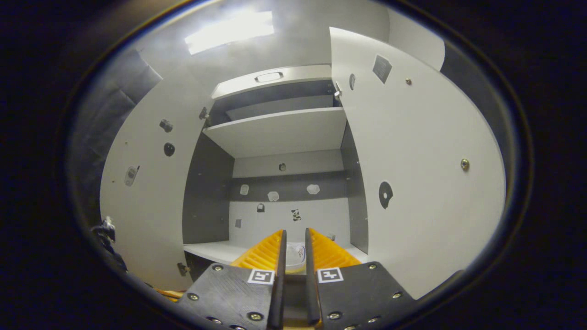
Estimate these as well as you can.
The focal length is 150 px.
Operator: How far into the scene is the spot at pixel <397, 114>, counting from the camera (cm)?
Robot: 12.0 cm.
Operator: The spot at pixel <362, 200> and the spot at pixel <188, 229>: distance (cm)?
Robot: 50.1 cm.
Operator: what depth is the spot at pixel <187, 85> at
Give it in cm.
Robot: 31.5 cm.
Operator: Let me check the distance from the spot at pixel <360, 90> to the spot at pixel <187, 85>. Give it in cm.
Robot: 51.1 cm.
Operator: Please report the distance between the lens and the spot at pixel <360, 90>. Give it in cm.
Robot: 20.8 cm.
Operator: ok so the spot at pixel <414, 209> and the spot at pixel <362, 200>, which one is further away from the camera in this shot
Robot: The spot at pixel <362, 200>.
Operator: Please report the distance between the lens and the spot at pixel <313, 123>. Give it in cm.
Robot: 43.7 cm.
